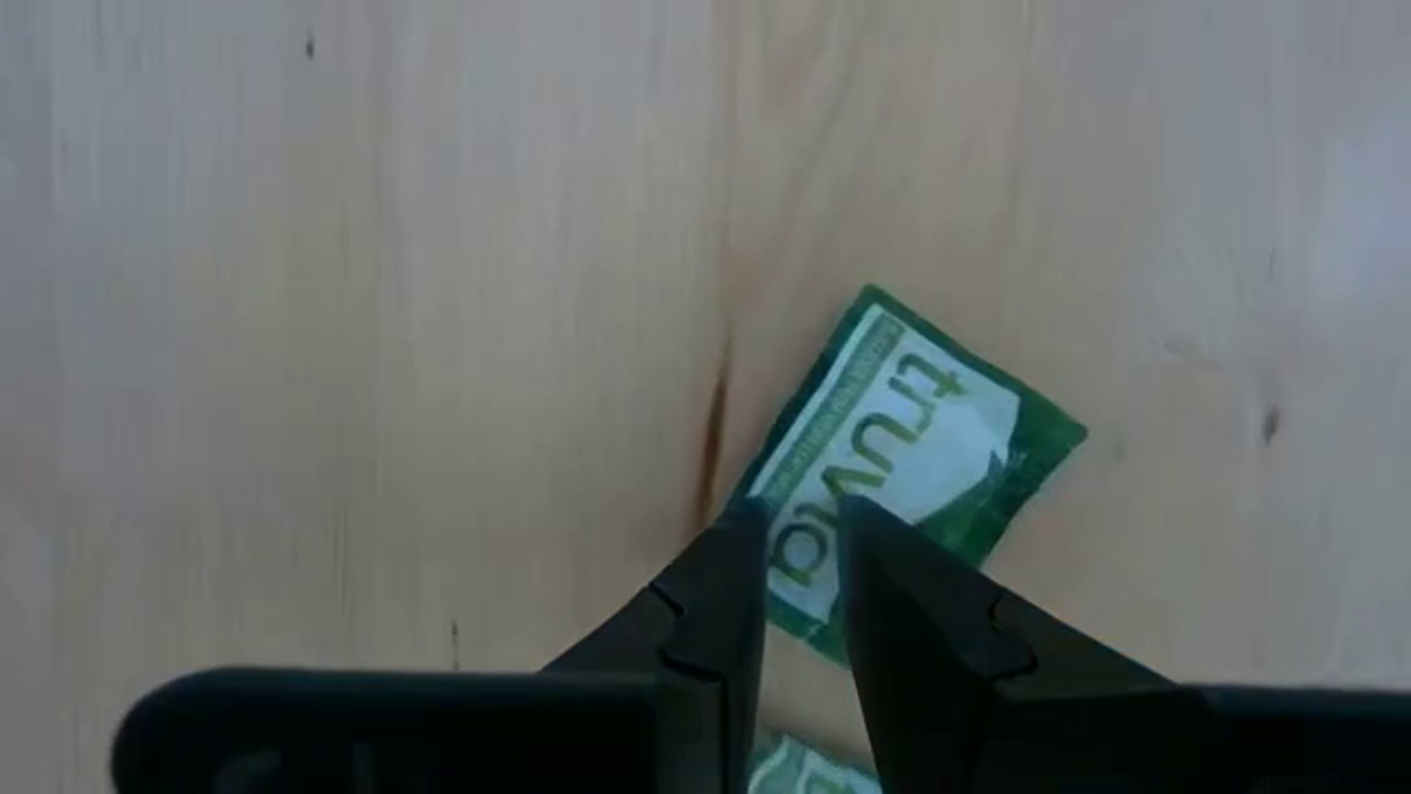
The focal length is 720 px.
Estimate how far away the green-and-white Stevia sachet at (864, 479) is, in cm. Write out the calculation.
Actual span: about 3.9 cm
Endpoints: (776, 421), (982, 558)
Span in the image = sqrt((982 - 776)^2 + (558 - 421)^2) = 247 px
Distance from the camera = focal length * actual span / span in the image = 720 * 3.9 / 247 = 11.4 cm
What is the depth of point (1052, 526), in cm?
11.4
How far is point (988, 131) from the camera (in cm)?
11.0
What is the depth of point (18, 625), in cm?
10.8
